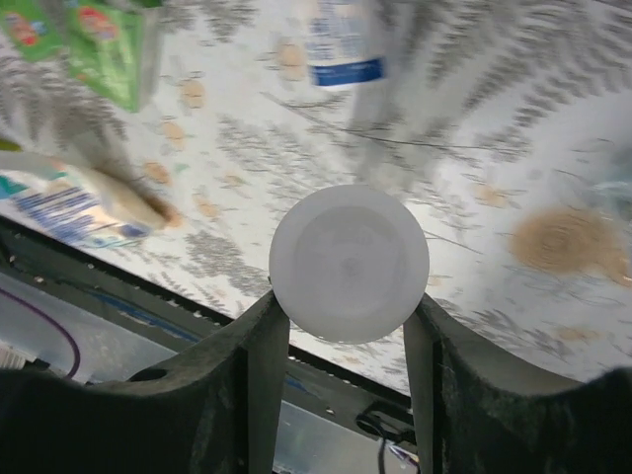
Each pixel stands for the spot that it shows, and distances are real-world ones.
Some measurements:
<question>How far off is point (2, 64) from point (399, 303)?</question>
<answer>Roughly 27.4 cm.</answer>
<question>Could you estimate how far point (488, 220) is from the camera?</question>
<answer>Depth: 20.7 cm.</answer>
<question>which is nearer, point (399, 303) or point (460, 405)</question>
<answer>I'd say point (460, 405).</answer>
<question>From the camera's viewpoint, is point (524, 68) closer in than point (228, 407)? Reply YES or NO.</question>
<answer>NO.</answer>
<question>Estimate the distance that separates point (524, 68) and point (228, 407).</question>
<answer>approx 15.0 cm</answer>
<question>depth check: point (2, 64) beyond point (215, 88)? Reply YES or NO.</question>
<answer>YES.</answer>
